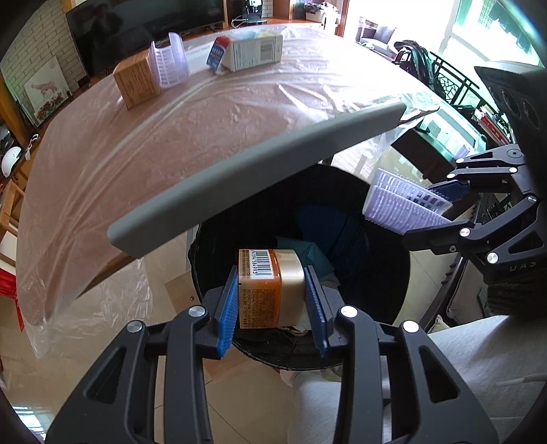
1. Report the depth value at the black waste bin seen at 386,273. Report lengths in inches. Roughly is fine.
9 inches or so.
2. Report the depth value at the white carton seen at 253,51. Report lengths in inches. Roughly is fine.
8 inches or so.
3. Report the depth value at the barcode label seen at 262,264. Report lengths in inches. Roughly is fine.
5 inches or so.
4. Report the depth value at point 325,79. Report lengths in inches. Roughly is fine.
8 inches or so.
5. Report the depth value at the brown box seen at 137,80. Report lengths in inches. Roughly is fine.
6 inches or so.
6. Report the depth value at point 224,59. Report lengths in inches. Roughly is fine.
8 inches or so.
